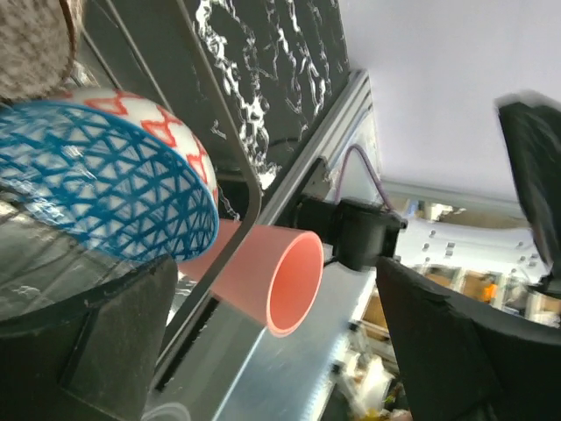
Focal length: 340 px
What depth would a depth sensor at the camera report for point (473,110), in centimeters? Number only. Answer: 58
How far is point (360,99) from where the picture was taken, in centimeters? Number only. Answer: 63
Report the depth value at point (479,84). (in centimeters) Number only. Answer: 54
